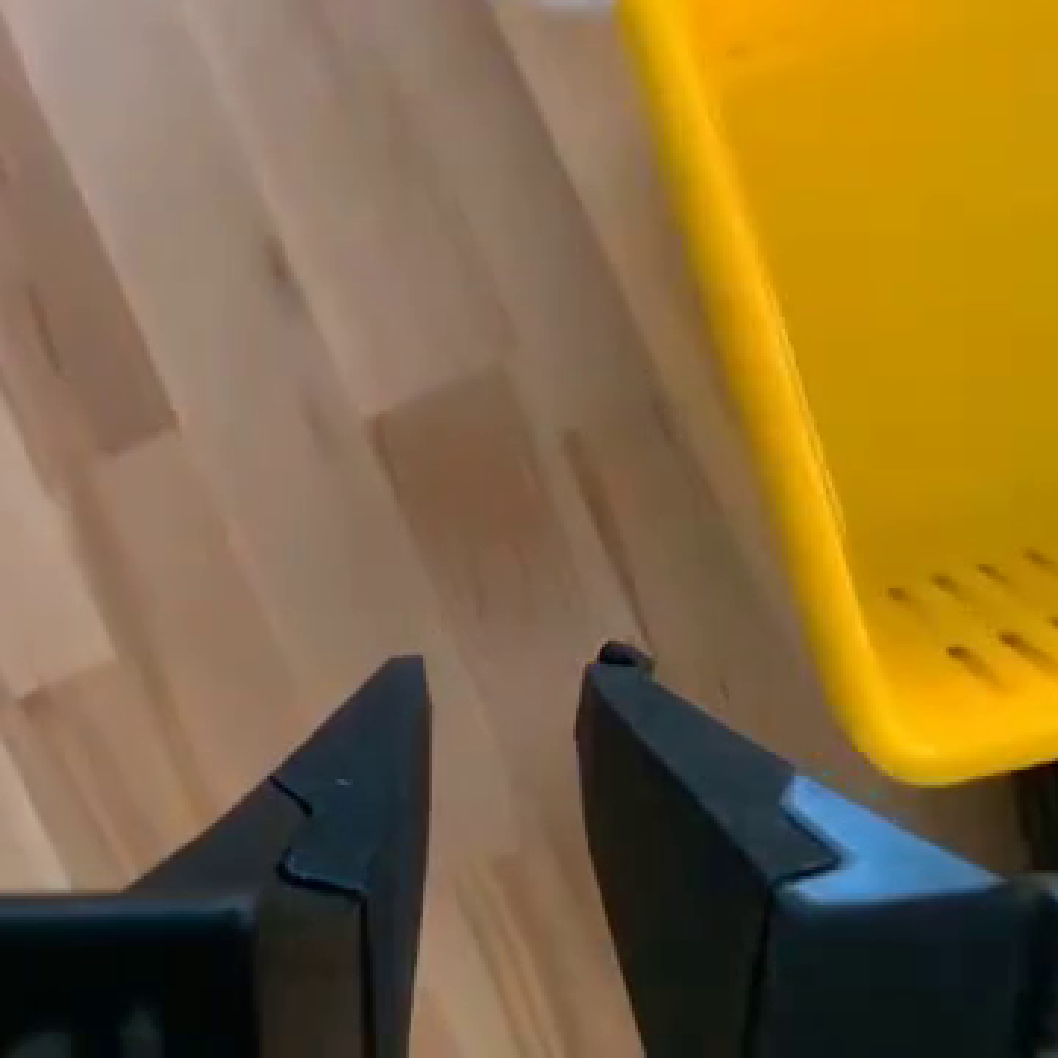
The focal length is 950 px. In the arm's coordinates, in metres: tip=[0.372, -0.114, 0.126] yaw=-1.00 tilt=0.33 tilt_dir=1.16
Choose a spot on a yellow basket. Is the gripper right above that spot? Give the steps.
Yellow basket: at (1018, 354)
Where the gripper would land: (560, 564)
Error right in the image ≈ 0.103 m
Error up in the image ≈ 0.050 m
Image right, in the arm's axes = (cos(yaw), sin(yaw)) = (cos(-1.00), sin(-1.00)) = (0.540, -0.841)
Image up, in the arm's axes = (-sin(yaw), cos(yaw)) = (0.841, 0.540)
Move = error right × image right + error up × image up = 0.103 × (0.540, -0.841) + 0.050 × (0.841, 0.540) = (0.098, -0.060) m
Target = tip + move = (0.372, -0.114) + (0.098, -0.060) = (0.470, -0.174) m
Length of the move = √(0.098² + (-0.060)²) = 0.115 m
Lined up (within 0.02 m)? 0.115 ≥ 0.02, so no
